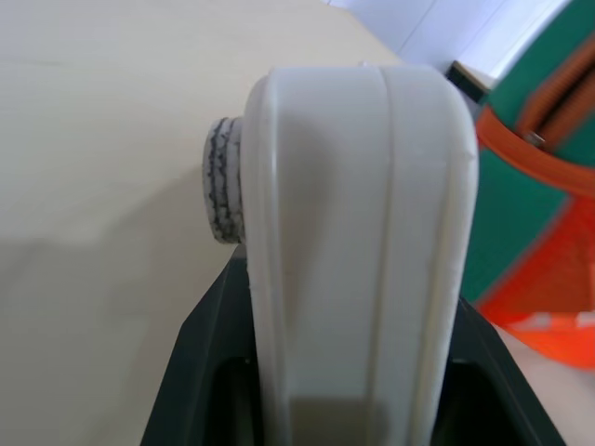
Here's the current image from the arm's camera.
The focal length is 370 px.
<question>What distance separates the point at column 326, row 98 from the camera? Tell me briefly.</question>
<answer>The point at column 326, row 98 lies at roughly 5.9 cm from the camera.</answer>
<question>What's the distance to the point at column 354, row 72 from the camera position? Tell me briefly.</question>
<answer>The point at column 354, row 72 lies at roughly 6.4 cm from the camera.</answer>
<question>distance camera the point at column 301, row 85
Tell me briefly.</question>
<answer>From the viewpoint of this photo, the point at column 301, row 85 is 6.1 cm away.</answer>
